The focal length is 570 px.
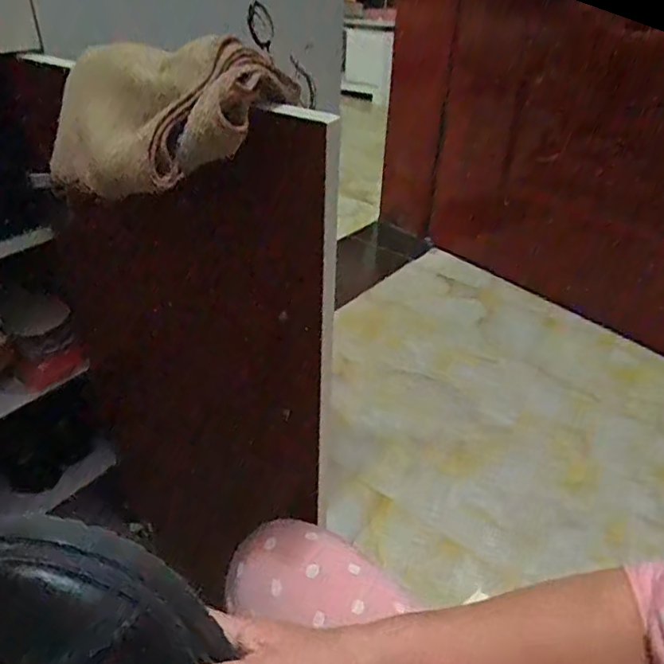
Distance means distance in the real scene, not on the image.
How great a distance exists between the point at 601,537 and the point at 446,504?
0.282 meters

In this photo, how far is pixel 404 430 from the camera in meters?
1.290

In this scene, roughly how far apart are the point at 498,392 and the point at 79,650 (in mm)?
1273

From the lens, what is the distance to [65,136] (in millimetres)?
369

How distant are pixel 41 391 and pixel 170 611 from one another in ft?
1.236

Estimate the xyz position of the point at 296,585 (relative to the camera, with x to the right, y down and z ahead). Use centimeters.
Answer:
(-2.8, 19.8, 44.6)

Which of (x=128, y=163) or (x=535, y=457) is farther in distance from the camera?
(x=535, y=457)

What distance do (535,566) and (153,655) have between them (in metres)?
0.856

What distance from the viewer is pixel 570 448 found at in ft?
4.155

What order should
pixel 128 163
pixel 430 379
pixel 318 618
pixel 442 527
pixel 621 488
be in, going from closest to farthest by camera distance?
pixel 128 163, pixel 318 618, pixel 442 527, pixel 621 488, pixel 430 379

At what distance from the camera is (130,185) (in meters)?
0.329

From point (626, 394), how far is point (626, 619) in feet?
3.701

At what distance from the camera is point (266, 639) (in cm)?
32.9

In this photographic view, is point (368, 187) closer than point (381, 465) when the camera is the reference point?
No

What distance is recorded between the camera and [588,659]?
0.334m

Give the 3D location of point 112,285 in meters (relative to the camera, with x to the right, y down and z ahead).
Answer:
(-0.218, -0.046, 0.570)

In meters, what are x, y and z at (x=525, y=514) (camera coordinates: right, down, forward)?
(0.369, 0.349, 1.094)

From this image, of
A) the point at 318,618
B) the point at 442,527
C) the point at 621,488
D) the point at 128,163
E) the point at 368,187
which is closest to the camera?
the point at 128,163

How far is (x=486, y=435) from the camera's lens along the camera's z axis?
1281mm

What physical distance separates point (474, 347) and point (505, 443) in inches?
16.87

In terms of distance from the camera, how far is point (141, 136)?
31.6 cm

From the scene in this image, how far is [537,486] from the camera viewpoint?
46.16 inches
